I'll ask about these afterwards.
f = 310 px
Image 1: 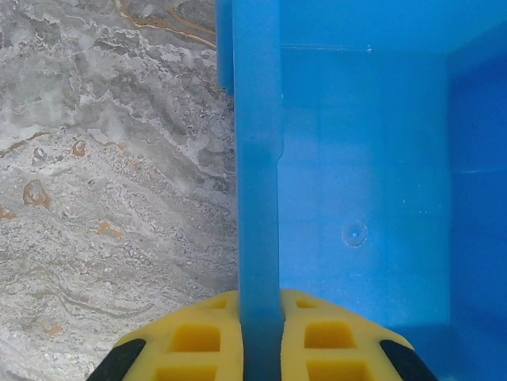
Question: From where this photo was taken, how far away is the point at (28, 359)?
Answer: 16.9 cm.

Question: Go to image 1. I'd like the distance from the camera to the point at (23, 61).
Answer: 16.7 cm.

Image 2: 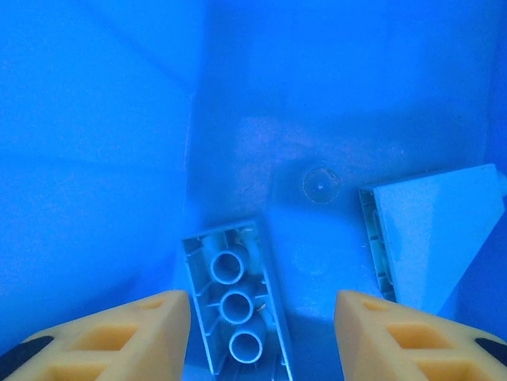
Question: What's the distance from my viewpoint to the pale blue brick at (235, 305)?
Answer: 13.6 cm.

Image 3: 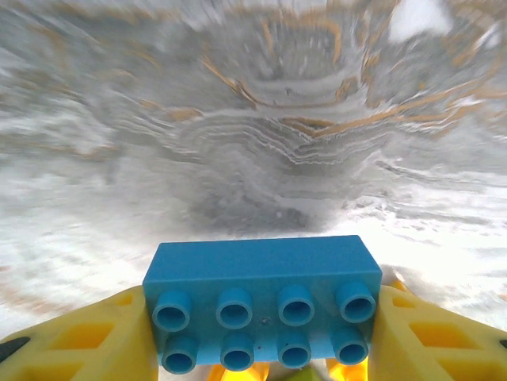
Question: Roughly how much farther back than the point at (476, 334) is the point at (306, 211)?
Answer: 6.8 cm.

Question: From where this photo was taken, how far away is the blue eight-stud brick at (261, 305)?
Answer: 8.3 cm.

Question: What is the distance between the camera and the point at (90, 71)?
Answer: 11.9 cm.

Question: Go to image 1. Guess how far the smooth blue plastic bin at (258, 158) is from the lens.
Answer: 6.9 cm.

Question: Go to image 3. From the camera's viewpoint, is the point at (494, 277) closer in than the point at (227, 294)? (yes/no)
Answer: No.

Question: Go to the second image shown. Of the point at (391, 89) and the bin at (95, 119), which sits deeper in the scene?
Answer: The point at (391, 89).

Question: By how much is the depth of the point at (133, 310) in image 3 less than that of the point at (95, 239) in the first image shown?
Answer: 9.7 cm.

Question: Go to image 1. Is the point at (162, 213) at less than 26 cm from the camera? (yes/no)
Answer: Yes.

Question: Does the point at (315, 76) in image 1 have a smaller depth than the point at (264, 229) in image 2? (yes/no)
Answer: No.

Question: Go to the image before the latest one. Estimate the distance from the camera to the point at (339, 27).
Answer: 13.2 cm.

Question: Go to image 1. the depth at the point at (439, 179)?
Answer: 19.1 cm.

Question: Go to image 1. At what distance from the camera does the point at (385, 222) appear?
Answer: 18.7 cm.

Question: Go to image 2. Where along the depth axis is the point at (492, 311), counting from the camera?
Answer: 10.6 cm.

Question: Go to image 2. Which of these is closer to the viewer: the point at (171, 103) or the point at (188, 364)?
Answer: The point at (171, 103).

